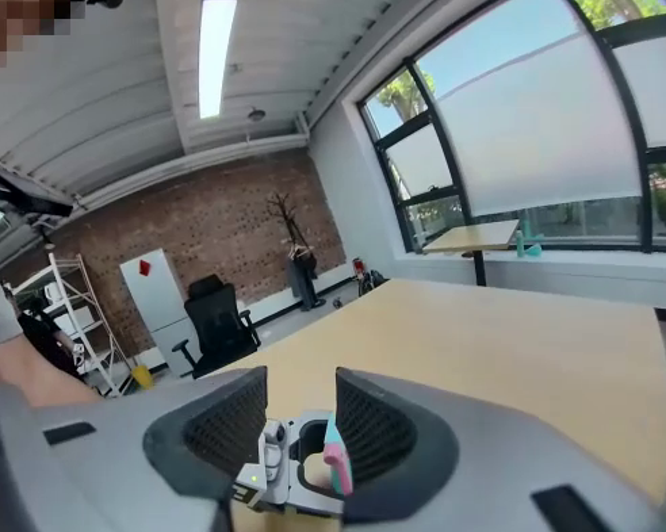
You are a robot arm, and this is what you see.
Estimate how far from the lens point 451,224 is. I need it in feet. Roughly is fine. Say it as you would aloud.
seven feet
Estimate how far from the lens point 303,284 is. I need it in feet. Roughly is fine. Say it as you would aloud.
ten feet
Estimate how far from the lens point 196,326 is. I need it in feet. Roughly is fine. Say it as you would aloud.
five feet
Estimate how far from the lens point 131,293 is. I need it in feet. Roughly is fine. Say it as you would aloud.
five feet
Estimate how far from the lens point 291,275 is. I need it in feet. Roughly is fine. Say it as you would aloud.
ten feet
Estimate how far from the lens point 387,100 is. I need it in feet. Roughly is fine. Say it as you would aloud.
seven feet
